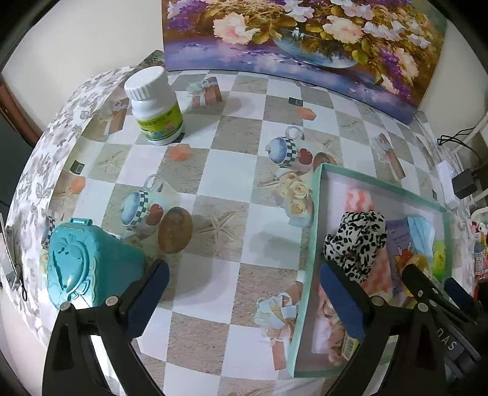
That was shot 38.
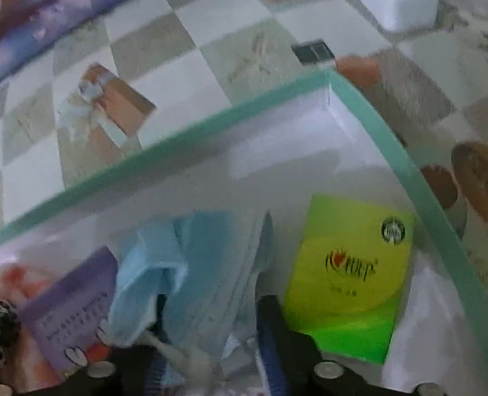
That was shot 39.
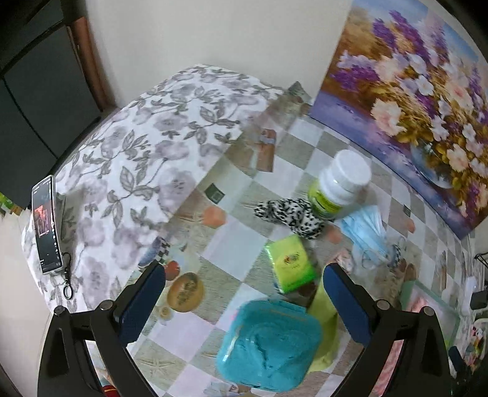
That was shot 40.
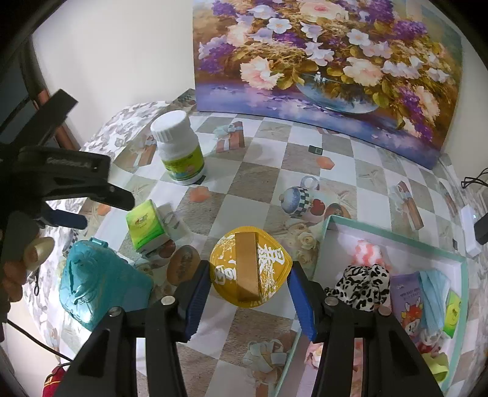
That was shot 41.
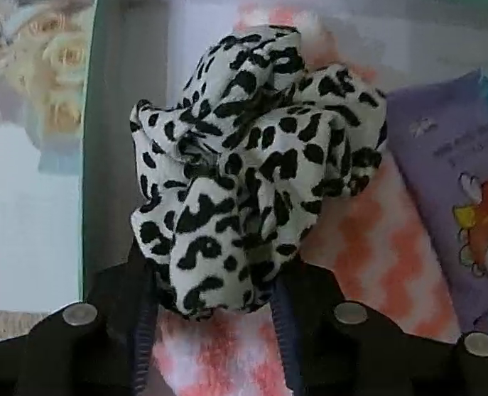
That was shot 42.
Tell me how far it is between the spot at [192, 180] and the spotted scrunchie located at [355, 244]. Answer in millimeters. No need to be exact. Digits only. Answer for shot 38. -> 193
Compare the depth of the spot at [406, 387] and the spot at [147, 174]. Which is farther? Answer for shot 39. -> spot at [147, 174]
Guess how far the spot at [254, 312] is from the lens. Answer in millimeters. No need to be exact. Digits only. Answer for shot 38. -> 172
